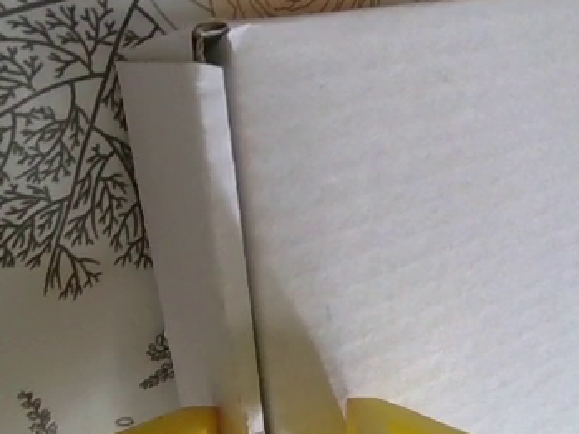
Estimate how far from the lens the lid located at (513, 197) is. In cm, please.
about 10.7 centimetres
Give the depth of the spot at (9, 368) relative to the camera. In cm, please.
about 9.5 centimetres
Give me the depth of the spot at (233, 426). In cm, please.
about 8.9 centimetres
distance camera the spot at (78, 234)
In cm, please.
about 9.6 centimetres
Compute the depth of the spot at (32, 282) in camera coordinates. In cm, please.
about 9.4 centimetres
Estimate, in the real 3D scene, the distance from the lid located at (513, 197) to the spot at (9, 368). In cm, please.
about 8.3 centimetres
